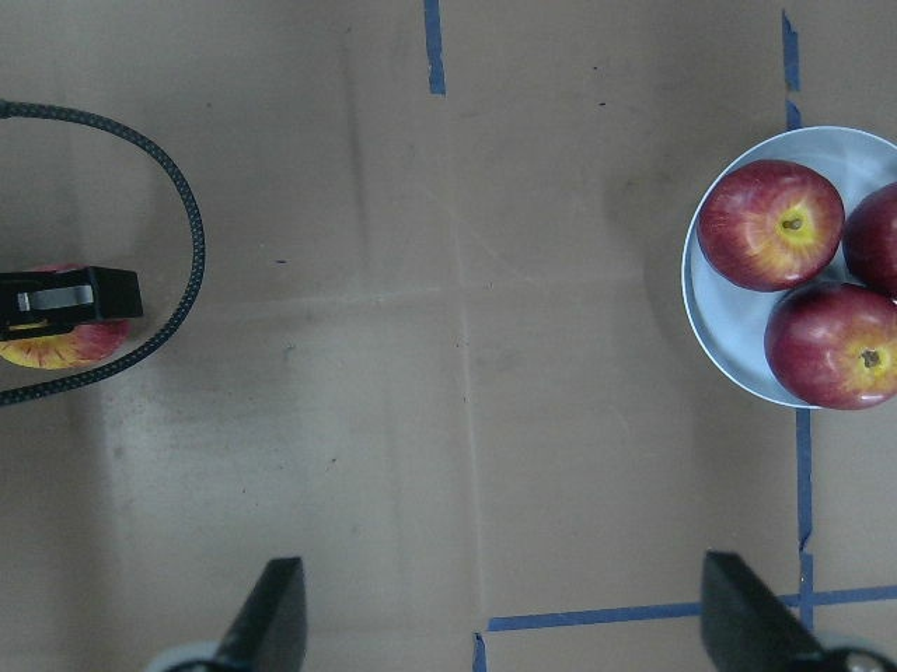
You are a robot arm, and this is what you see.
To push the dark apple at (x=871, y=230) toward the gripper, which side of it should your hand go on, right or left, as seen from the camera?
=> right
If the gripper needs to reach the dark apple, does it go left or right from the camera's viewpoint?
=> right
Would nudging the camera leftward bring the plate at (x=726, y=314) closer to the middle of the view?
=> no
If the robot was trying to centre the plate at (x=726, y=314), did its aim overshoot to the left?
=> yes
